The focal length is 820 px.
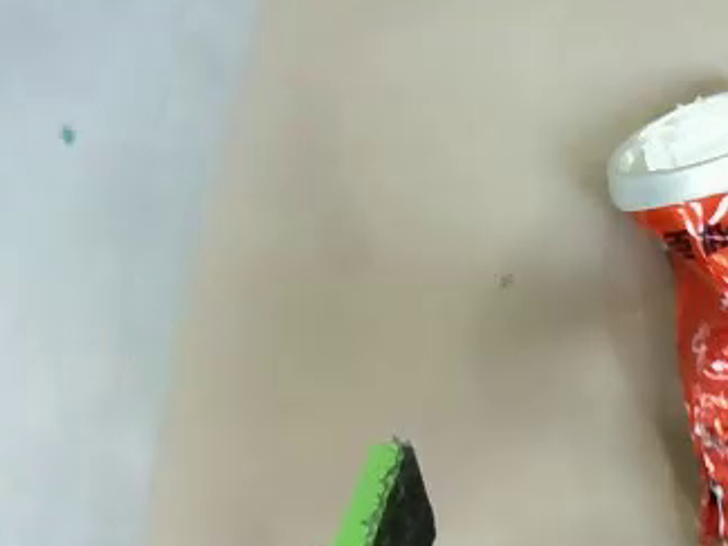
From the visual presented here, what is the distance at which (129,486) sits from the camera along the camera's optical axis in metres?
1.158

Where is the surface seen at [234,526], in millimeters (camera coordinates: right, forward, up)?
(-36, 213, -68)

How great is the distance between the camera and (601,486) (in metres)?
0.205

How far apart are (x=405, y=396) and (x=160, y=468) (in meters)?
0.069

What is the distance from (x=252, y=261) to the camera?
198 millimetres

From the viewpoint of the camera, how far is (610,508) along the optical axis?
0.676 ft

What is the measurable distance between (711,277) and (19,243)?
3.602ft

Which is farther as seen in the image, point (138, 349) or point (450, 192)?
point (138, 349)

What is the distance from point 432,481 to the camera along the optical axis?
0.679 ft

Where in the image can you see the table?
(448, 120)

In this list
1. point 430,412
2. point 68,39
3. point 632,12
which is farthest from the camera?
point 68,39

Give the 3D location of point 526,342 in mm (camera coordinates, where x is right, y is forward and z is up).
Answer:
(40, 198, -17)

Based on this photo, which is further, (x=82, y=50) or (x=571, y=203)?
(x=82, y=50)

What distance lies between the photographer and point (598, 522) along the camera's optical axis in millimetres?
207

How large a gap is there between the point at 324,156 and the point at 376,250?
1.01 inches

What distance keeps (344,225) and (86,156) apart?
0.963 metres

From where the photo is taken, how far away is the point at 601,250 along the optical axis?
0.192 metres

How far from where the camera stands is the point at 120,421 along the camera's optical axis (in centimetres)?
114.0
